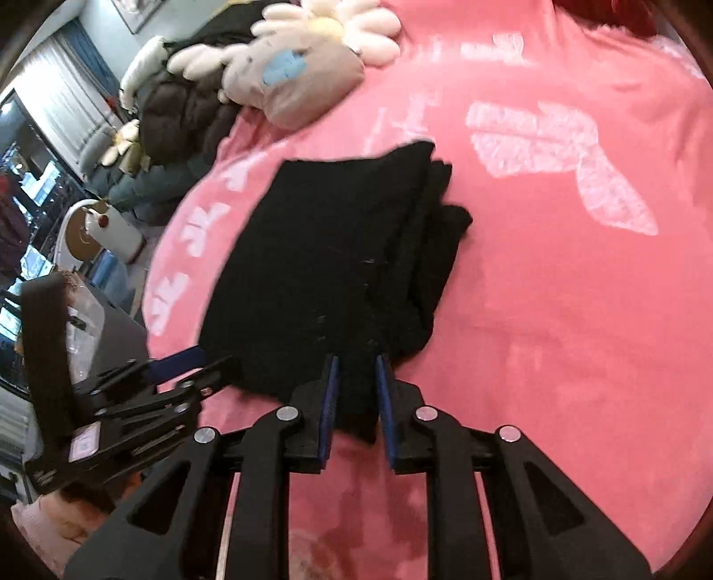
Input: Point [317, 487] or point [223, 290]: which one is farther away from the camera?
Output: Point [223, 290]
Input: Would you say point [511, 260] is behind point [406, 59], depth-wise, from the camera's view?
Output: No
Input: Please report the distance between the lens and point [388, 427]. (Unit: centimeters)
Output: 7.5 cm
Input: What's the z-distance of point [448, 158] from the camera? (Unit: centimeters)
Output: 25.8 cm
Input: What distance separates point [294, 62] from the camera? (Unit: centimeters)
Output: 46.0 cm
